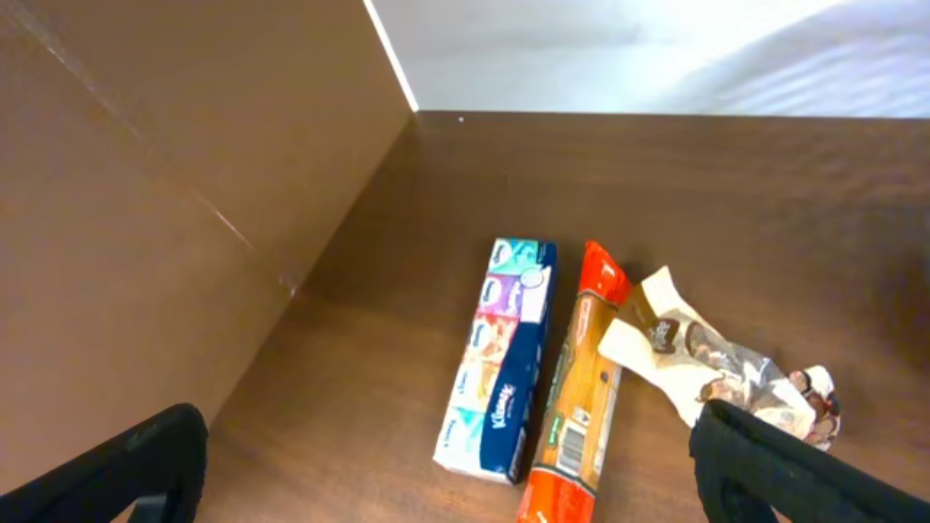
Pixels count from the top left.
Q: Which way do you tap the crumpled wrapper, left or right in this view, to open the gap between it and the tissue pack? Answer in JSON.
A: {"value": "right"}
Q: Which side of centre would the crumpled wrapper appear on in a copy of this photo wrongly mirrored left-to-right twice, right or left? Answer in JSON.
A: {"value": "right"}
